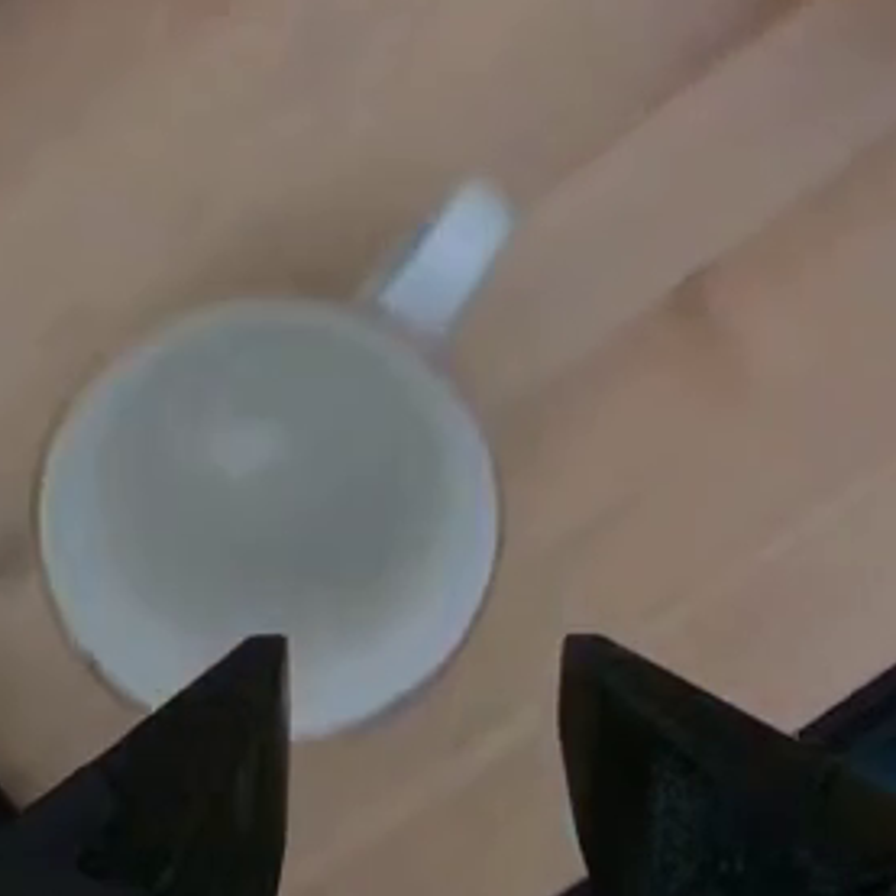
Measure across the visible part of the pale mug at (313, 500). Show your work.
Actual span ≈ 9.3 cm
Edges: (58, 619), (477, 424)
Span in the image = √((477 − 58)² + (619 − 424)²) = 462 px
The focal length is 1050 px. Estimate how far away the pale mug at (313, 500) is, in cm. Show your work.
Distance from the camera = focal length × actual span ÷ span in the image = 1050 × 9.3 ÷ 462 = 21.1 cm
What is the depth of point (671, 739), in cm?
7.9
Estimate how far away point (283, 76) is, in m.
0.301
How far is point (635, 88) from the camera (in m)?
0.308
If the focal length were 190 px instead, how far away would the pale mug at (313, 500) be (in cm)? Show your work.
Distance from the camera = focal length × actual span ÷ span in the image = 190 × 9.3 ÷ 462 = 3.8 cm
